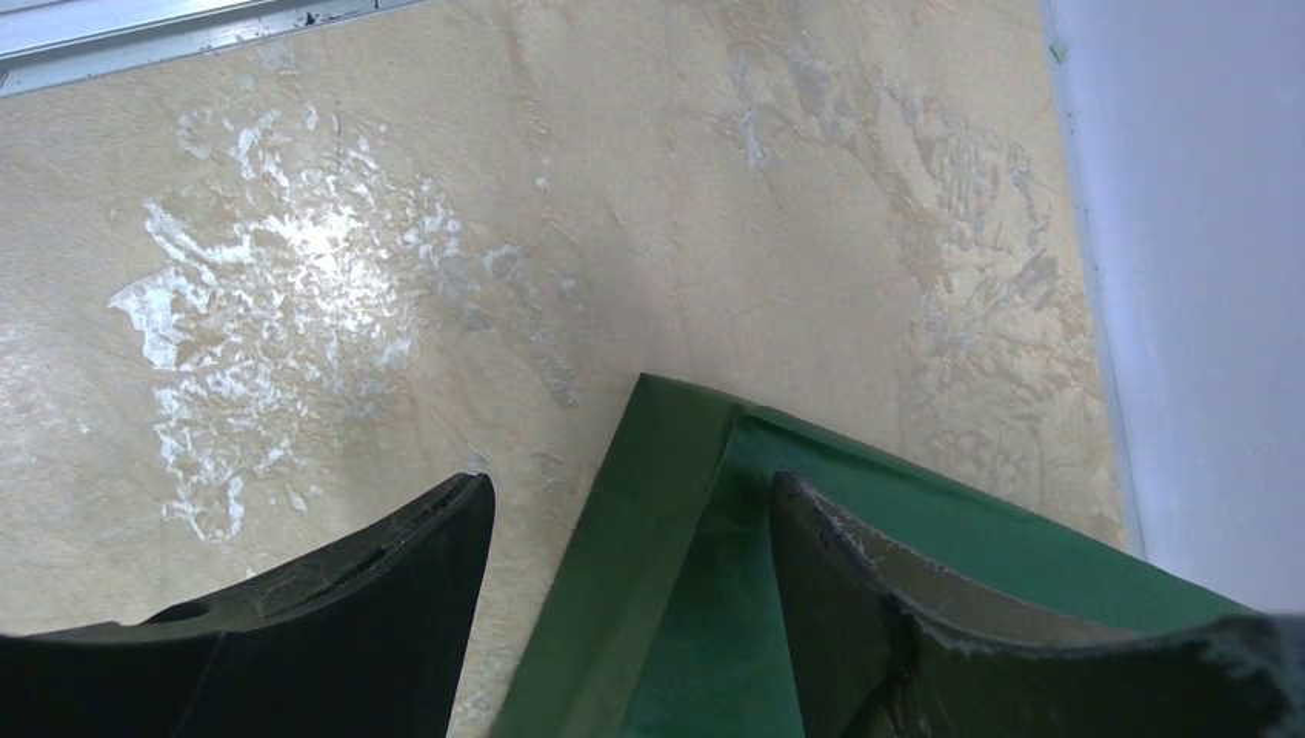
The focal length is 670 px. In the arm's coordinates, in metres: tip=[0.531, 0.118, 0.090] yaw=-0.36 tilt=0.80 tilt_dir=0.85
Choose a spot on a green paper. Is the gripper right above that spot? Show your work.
Green paper: at (654, 660)
Going straight down, the gripper lands at: (561, 427)
Offset right in the image ≈ 0.009 m
Offset up in the image ≈ -0.048 m
Image right, in the arm's axes = (cos(yaw), sin(yaw)) = (cos(-0.36), sin(-0.36)) = (0.936, -0.352)
Image up, in the arm's axes = (-sin(yaw), cos(yaw)) = (0.352, 0.936)
Move = offset right × image right + offset up × image up = 0.009 × (0.936, -0.352) + (-0.048) × (0.352, 0.936) = (-0.008, -0.048) m
New position = tip + move = (0.531, 0.118) + (-0.008, -0.048) = (0.523, 0.070) m
Length of the move = √((-0.008)² + (-0.048)²) = 0.049 m
Lined up (within 0.02 m)? 0.049 ≥ 0.02, so no
